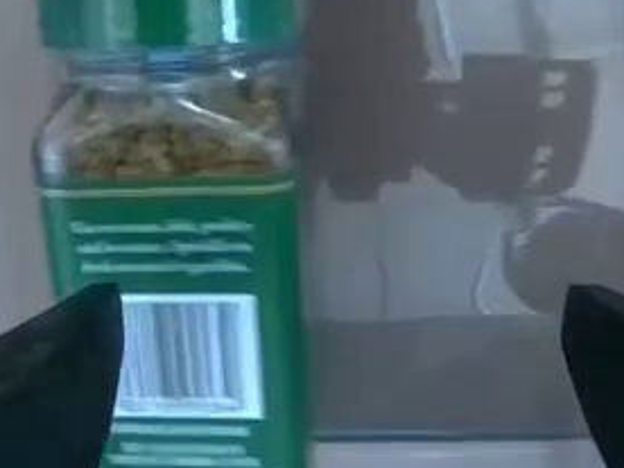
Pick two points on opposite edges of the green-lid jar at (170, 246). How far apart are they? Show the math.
Real size ≈ 4.1 cm
Edges: (48, 249), (296, 243)
Size in the image = √((296 - 48)² + (249 - 243)²) = 248 px
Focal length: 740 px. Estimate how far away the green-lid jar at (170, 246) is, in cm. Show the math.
Depth = focal length · real size / size in the image = 740 · 4.1 / 248 = 12.2 cm
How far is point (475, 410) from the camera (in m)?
0.18
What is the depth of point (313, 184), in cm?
16.3
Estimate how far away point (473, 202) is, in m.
0.16
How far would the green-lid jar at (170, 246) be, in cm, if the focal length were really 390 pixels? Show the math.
Depth = focal length · real size / size in the image = 390 · 4.1 / 248 = 6.4 cm
